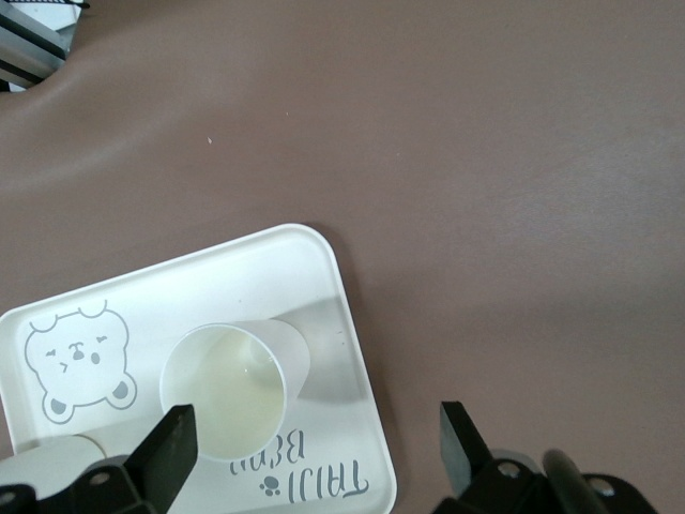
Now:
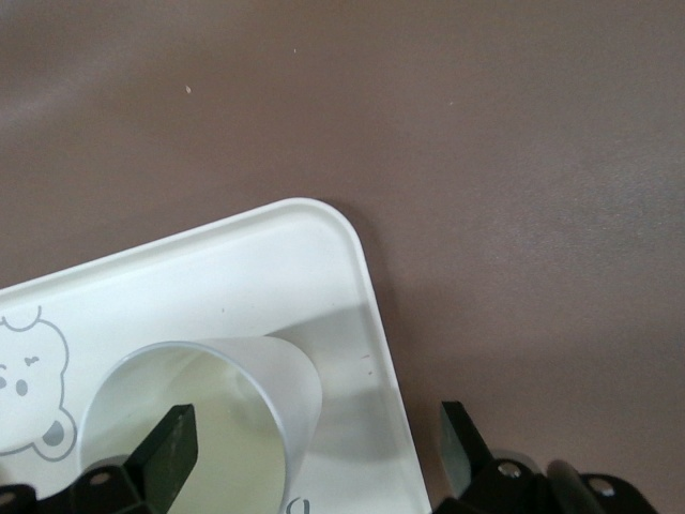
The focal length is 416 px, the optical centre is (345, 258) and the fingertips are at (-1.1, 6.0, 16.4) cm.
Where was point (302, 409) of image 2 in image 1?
[297, 369]
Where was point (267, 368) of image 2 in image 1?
[274, 341]
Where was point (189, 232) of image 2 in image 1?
[214, 248]
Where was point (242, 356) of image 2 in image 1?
[256, 331]
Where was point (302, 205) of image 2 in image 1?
[293, 228]
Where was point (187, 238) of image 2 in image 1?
[212, 251]
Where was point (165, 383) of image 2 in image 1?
[205, 352]
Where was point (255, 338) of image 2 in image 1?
[263, 321]
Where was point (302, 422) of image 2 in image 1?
[297, 377]
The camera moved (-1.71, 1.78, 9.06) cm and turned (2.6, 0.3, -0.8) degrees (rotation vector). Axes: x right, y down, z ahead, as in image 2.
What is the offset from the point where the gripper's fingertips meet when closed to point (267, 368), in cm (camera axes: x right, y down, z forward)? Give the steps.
In image 1: (274, 341)
Lens distortion: small
Corrected for the turn = (274, 341) rotated by (-2.6, -0.3, 0.8) degrees = (270, 360)
Parallax in y = 360 - 368 = -8 px, too small to triangulate
Depth by eye ~ 15.8 cm
Right of the camera = (x - centre x) * depth / focal length = (267 - 345) * 15.8 / 416 = -3.0 cm
Down from the camera = (y - centre y) * depth / focal length = (368 - 258) * 15.8 / 416 = 4.2 cm
From the fingertips = (right, down, depth) - fingertips = (-3.0, 4.2, 15.8) - (-1.1, 6.0, 16.4) = (-1.9, -1.8, -0.6) cm
Between the fingers? no
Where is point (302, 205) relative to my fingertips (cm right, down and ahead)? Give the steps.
In image 1: (293, 228)
Lens distortion: small
Corrected for the turn = (293, 228) rotated by (-2.6, -0.3, 0.8) degrees = (291, 246)
Parallax in y = 246 - 205 = 41 px
Pixels from centre = 246 - 258 = -12 px
Depth = (focal length * move down - pixels from centre * move ahead) / parallax = (416 * 1.78 - (-12) * 9.06) / 41 = (740.48 - (-108.72)) / 41 = 849.2 / 41 = 20.7 cm
Right of the camera = (x - centre x) * depth / focal length = (302 - 345) * 20.7 / 416 = -2.1 cm
Down from the camera = (y - centre y) * depth / focal length = (205 - 258) * 20.7 / 416 = -2.6 cm
From the fingertips = (right, down, depth) - fingertips = (-2.1, -2.6, 20.7) - (-1.1, 6.0, 16.4) = (-1.0, -8.6, 4.3) cm
Between the fingers? no
